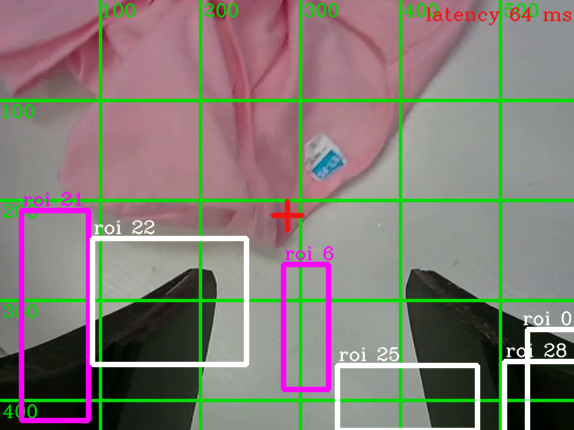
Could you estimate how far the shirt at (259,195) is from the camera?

About 0.276 m from the camera.

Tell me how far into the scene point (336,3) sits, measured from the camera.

Around 0.305 m.

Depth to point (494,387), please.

I'd say 0.077 m.

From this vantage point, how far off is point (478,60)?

Its depth is about 0.291 m.

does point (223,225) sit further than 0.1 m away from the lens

yes

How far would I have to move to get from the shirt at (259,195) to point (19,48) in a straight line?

The distance is about 0.183 m.

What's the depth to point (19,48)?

0.299 m, roughly.

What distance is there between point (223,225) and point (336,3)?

It's about 0.167 m.

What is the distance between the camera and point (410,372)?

0.279 m, roughly.

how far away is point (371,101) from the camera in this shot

0.299 m or so.

